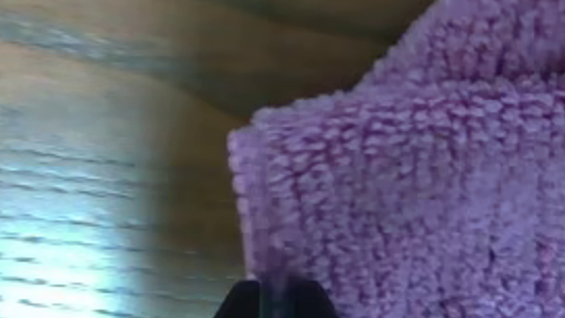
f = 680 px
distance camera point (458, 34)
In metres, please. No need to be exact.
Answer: The camera is 0.11 metres from point (458, 34).
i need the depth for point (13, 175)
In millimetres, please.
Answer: Roughly 116 millimetres from the viewpoint.
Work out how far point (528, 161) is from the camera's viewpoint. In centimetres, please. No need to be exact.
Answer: About 11 centimetres from the camera.
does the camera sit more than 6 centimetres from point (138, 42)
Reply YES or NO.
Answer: YES.
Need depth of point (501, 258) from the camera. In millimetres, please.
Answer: Point (501, 258) sits about 112 millimetres away.
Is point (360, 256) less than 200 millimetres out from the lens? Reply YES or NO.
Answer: YES.
